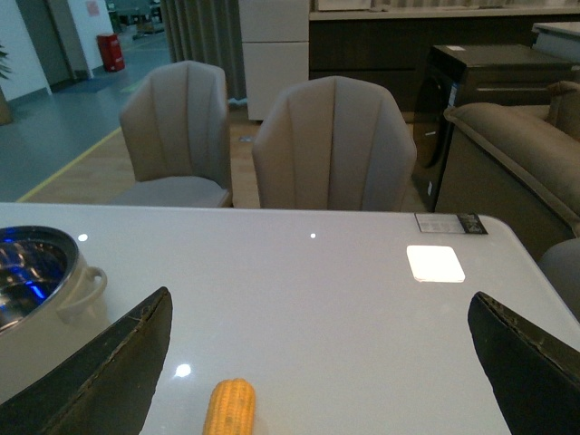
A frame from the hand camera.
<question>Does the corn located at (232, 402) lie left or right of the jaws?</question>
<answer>Left</answer>
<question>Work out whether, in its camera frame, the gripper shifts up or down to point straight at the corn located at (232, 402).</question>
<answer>Down</answer>
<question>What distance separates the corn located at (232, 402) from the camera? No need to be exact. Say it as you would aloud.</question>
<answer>Three hundred eighty-three millimetres</answer>
